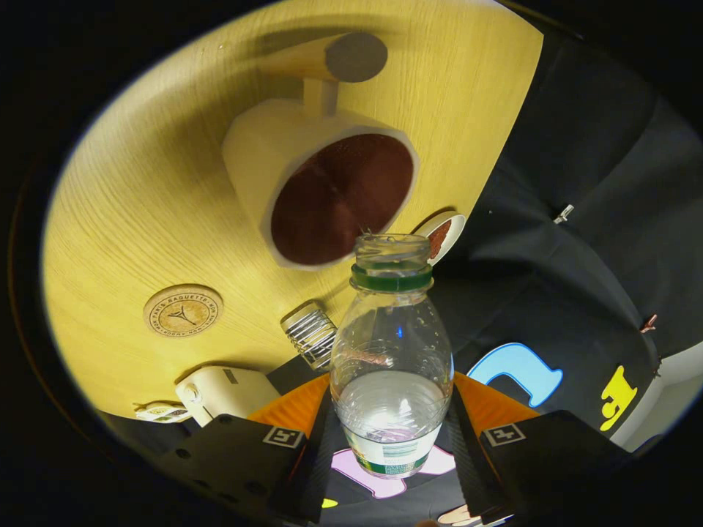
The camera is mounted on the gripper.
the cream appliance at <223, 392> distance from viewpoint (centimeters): 25.4
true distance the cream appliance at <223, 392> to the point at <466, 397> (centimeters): 32.0
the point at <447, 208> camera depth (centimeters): 44.8
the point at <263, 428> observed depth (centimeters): 6.6
